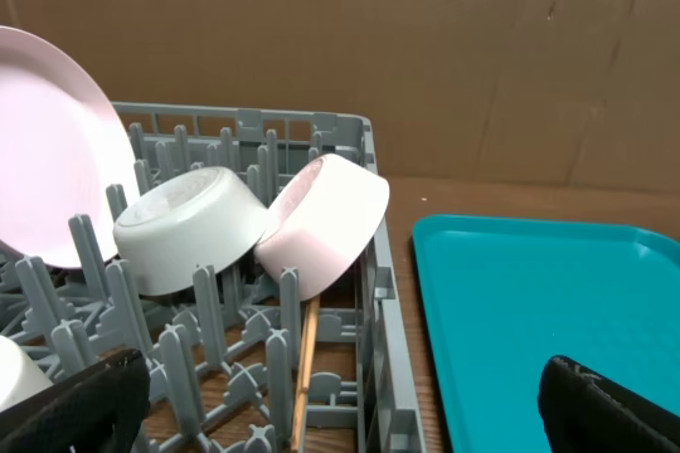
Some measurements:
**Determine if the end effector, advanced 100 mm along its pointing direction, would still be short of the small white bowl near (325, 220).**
Yes.

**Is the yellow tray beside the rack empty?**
The tray beside the rack is teal rather than yellow, and the part in view is empty.

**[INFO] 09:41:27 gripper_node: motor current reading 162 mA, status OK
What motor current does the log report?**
The log reports a motor current of 162 mA.

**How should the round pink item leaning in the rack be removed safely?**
It should be gripped firmly by its rim and lifted clear of the prongs without knocking the neighbouring bowls.

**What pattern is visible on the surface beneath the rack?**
The surface has a brown wood-grain pattern.

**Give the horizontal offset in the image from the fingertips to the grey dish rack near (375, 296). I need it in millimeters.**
17 mm right.

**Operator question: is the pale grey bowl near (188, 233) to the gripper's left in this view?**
Yes.

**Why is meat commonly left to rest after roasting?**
Resting allows the juices to redistribute, so that the meat loses less moisture when it is carved.

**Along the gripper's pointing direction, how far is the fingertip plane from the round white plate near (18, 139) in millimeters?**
Roughly 231 mm.

